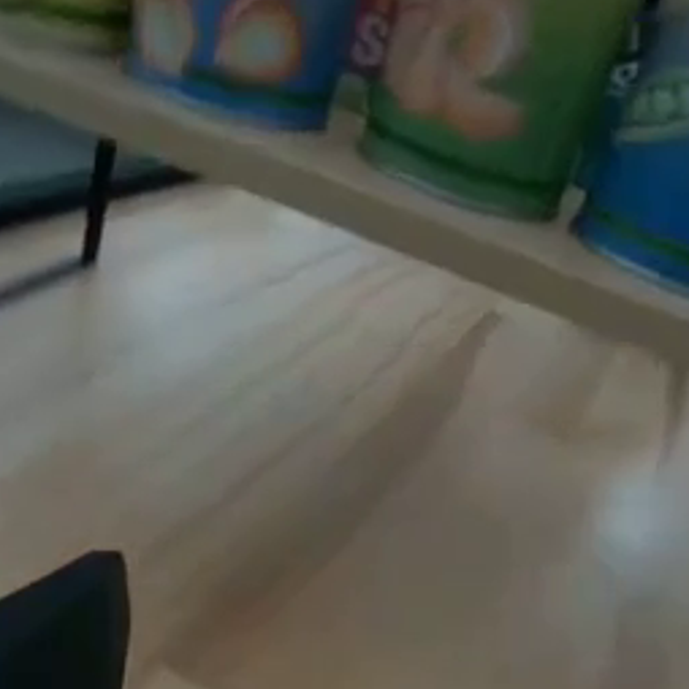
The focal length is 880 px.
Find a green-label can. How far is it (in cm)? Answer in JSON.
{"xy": [508, 28], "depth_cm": 22.5}
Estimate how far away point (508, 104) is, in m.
0.235
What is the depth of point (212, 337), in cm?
46.3
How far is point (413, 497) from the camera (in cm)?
38.9
